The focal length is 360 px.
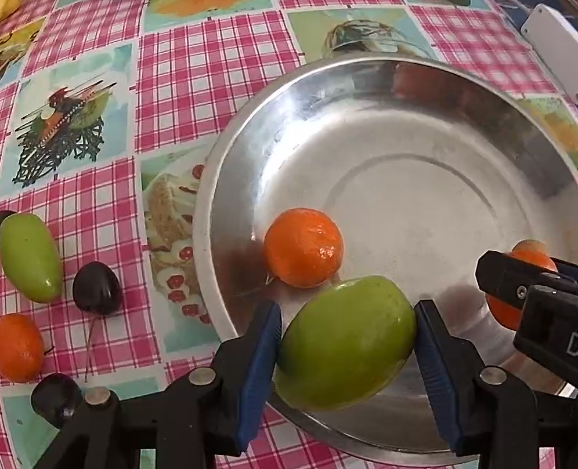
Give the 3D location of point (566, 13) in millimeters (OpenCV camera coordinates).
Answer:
(398, -333, 330)

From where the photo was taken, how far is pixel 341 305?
0.105 meters

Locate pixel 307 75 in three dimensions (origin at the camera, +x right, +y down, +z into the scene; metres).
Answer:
(0.008, -0.091, 0.190)

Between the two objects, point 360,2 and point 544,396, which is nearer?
point 544,396

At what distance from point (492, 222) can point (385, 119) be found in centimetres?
9.6

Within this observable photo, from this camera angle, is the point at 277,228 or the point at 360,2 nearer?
the point at 277,228

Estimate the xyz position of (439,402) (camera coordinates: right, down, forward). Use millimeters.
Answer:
(37, 45, 80)

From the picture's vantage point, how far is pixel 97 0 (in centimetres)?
28.1

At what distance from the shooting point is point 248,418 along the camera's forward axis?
76mm

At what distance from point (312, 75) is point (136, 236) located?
135 millimetres

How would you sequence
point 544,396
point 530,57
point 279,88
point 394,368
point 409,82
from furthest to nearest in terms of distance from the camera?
point 530,57 → point 409,82 → point 279,88 → point 394,368 → point 544,396

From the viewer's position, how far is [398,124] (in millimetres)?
217

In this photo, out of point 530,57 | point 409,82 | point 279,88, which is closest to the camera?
point 279,88

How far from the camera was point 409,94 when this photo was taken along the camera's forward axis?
214 millimetres

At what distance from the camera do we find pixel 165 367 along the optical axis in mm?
162

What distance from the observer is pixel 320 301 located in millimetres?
109

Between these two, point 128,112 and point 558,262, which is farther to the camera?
point 128,112

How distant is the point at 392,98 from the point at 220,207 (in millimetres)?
135

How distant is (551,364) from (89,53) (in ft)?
1.138

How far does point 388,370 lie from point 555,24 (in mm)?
370

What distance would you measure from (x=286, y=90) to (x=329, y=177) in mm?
56

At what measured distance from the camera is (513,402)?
2.38 inches

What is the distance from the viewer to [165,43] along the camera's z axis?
9.62 inches
